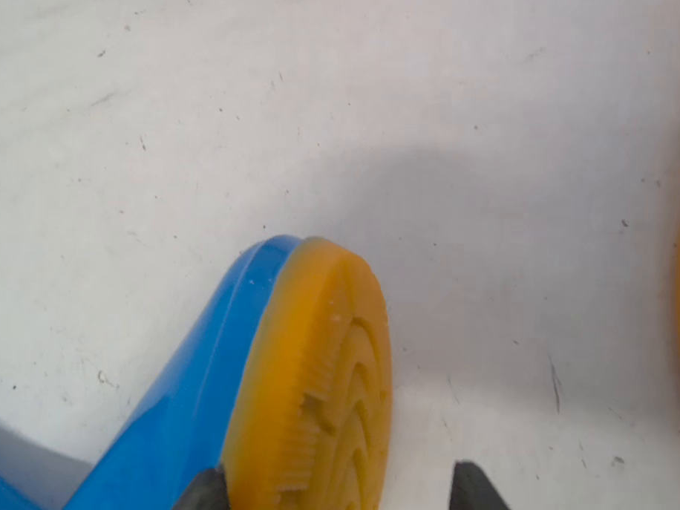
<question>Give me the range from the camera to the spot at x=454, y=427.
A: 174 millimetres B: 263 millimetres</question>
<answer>A</answer>
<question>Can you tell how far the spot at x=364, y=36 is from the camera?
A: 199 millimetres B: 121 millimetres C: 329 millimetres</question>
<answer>A</answer>
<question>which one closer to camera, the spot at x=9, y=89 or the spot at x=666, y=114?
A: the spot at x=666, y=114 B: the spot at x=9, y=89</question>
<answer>A</answer>
